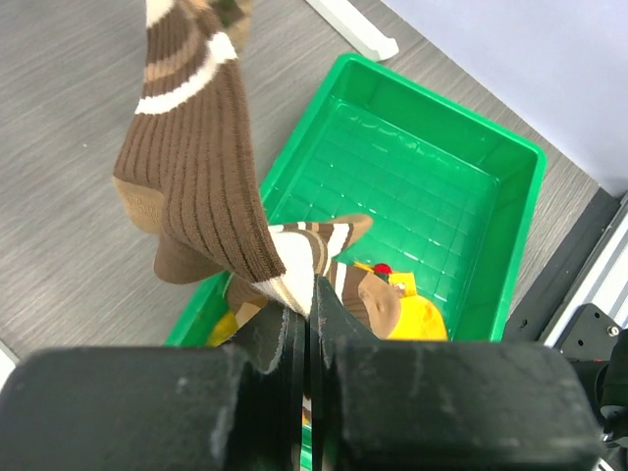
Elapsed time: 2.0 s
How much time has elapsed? 2.0 seconds
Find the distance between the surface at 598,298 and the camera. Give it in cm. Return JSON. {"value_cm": 42.7}
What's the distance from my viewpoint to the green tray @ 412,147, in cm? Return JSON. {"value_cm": 45.2}
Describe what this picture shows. A gripper is holding a brown striped knitted item above a green plastic container on a wood-look surface.
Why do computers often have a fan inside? A fan moves air through the computer to stop its parts from overheating.
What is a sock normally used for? A sock is worn on the foot to keep it warm and comfortable inside a shoe.
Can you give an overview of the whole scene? A dark two-fingered gripper holds up brown, tan and white striped fabric over a green container. Some yellow items and a small red one are in the container, along with more striped fabric. The surface around it is a greyish wood-look one, with a pale panel and some metal hardware at the right.
